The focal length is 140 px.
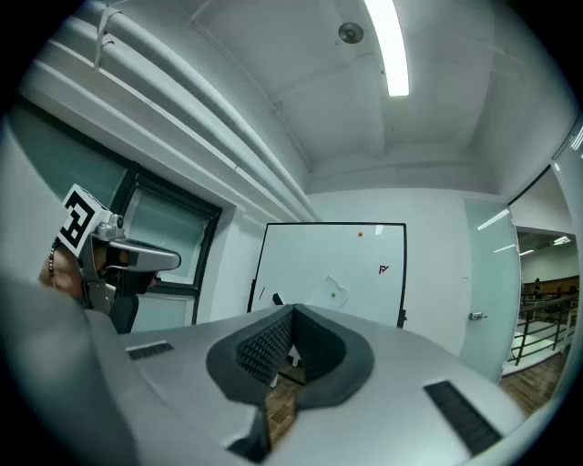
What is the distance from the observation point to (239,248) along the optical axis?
4.124 feet

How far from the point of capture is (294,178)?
203.7cm

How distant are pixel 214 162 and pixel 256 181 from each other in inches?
15.38

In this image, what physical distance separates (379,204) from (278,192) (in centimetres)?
135.3

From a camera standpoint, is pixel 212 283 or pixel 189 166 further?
pixel 212 283

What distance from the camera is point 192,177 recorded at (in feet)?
2.805

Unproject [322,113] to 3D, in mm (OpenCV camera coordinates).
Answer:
(414, -1667, 1524)

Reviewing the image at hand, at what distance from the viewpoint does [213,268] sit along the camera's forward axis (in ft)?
3.644

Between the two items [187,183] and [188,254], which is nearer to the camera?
[187,183]

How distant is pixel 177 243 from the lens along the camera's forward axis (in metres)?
1.025

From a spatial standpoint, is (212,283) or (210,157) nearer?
(210,157)

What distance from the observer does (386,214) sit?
157.1 centimetres

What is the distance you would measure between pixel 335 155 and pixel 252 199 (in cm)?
177.4

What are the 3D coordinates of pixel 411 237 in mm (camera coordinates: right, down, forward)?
(1425, 45, 1357)

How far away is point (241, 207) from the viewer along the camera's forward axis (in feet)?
4.163

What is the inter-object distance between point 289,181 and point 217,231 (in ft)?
2.734

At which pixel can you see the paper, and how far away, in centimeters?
[334,292], 89.9 centimeters

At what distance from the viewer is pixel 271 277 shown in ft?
3.796
